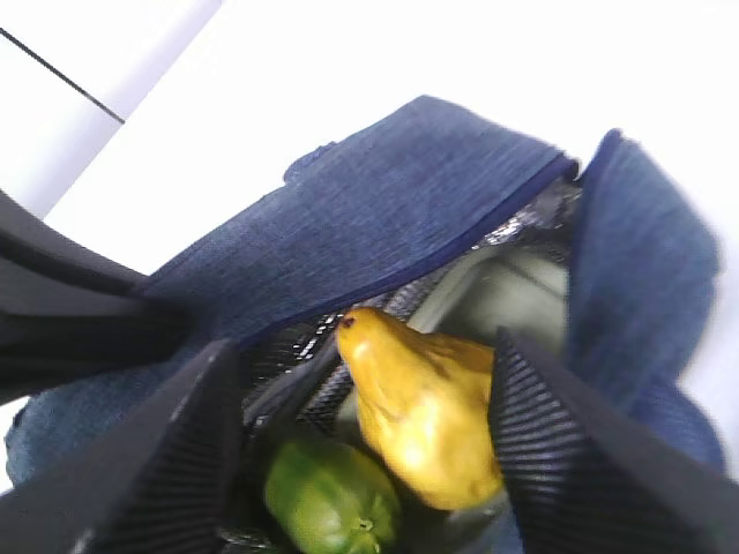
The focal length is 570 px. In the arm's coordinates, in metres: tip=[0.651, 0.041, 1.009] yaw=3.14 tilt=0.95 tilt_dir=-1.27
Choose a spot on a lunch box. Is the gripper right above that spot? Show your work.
Lunch box: at (497, 294)
Where the gripper would land: (525, 474)
Gap right in the image ≈ 0.008 m (as if seen from straight overhead; perspective puts the point's pixel left of the landing spot)
Gap up in the image ≈ 0.080 m
Image right, in the arm's axes = (cos(yaw), sin(yaw)) = (cos(3.14), sin(3.14)) = (-1.000, 0.002)
Image up, in the arm's axes = (-sin(yaw), cos(yaw)) = (-0.002, -1.000)
Move = gap right × image right + gap up × image up = 0.008 × (-1.000, 0.002) + 0.080 × (-0.002, -1.000) = (-0.008, -0.080) m
Goal = tip + move = (0.651, 0.041) + (-0.008, -0.080) = (0.643, -0.039) m
Distance to move = √((-0.008)² + (-0.080)²) = 0.080 m
Lined up (within 0.02 m)? 0.080 ≥ 0.02, so no
